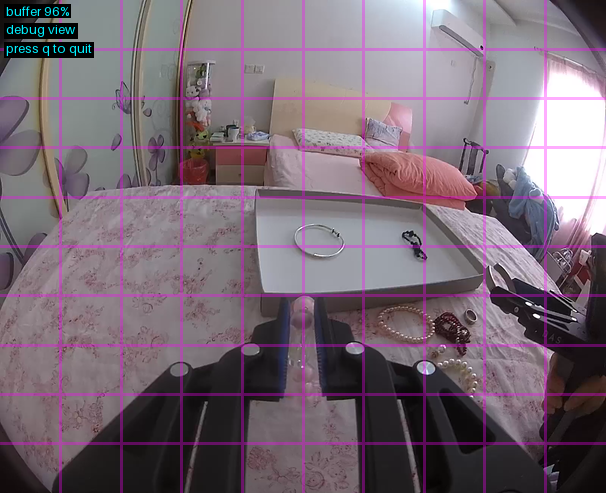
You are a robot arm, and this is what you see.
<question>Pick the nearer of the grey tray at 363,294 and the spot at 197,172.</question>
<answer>The grey tray at 363,294</answer>
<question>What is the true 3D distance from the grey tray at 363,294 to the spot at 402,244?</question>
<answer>Approx. 176 mm</answer>
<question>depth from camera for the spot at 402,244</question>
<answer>Approx. 349 mm</answer>
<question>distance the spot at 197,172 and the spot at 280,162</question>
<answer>Approx. 749 mm</answer>
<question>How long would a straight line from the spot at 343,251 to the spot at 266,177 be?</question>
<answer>Approx. 1587 mm</answer>
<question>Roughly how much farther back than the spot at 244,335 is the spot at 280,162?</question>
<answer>Approx. 1289 mm</answer>
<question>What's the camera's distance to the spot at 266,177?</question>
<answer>Approx. 1760 mm</answer>
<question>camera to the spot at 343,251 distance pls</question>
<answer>Approx. 310 mm</answer>
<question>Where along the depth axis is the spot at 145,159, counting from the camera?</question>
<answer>Approx. 1226 mm</answer>
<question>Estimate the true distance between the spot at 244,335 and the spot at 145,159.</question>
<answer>Approx. 1586 mm</answer>
